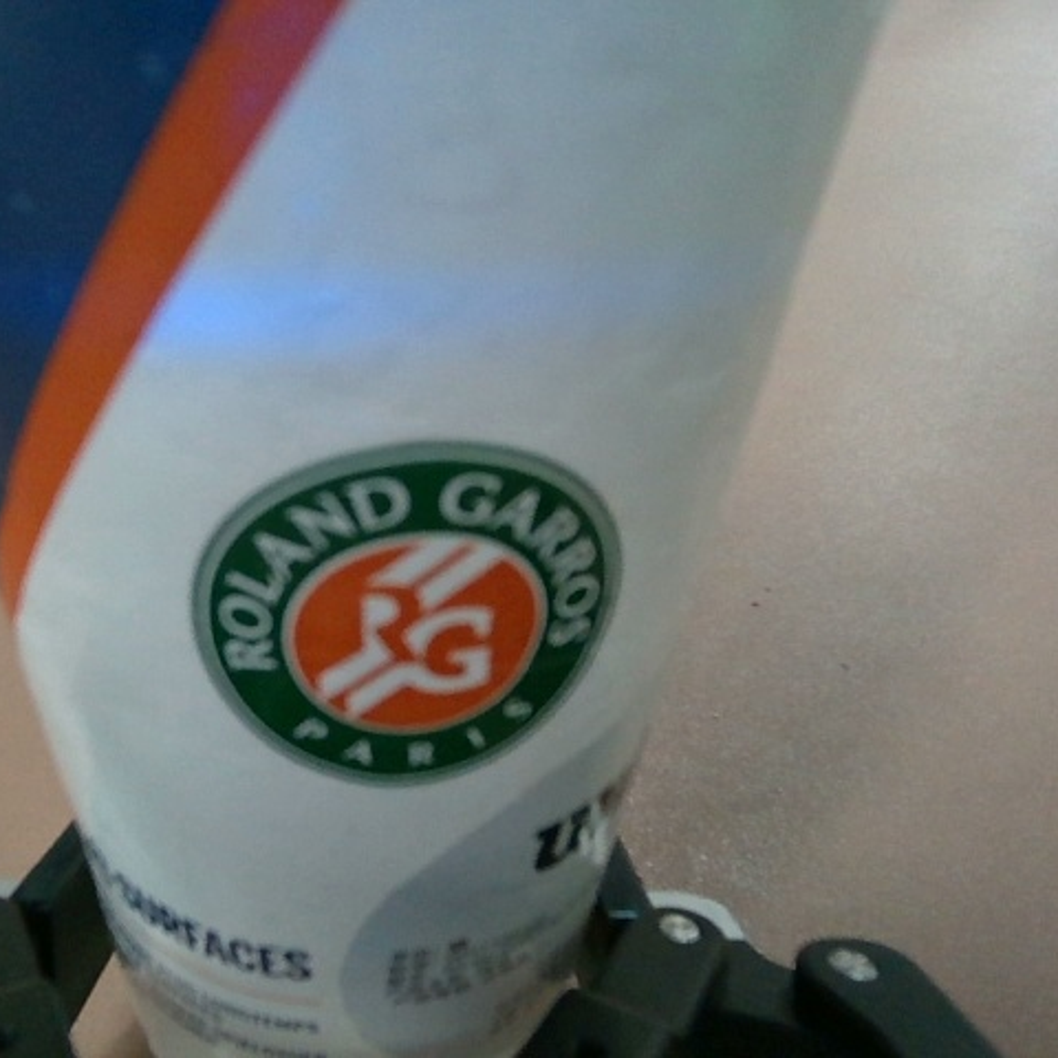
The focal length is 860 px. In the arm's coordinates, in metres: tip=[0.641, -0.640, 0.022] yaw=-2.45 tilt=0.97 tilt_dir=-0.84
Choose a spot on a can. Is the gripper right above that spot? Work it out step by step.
Can: at (344, 325)
Spot straight below the gripper: (361, 918)
Offset right in the image ≈ 0.014 m
Offset up in the image ≈ -0.039 m, after correcting for the viewing angle (in raw pixels, the point is above the landing spot)
Image right, in the arm's axes = (cos(yaw), sin(yaw)) = (cos(-2.45), sin(-2.45)) = (-0.770, -0.638)
Image up, in the arm's axes = (-sin(yaw), cos(yaw)) = (0.638, -0.770)
Move = offset right × image right + offset up × image up = 0.014 × (-0.770, -0.638) + (-0.039) × (0.638, -0.770) = (-0.036, 0.021) m
Target = tip + move = (0.641, -0.640) + (-0.036, 0.021) = (0.605, -0.619) m
Length of the move = √((-0.036)² + 0.021²) = 0.042 m
Lined up (within 0.02 m)? 0.042 ≥ 0.02, so no
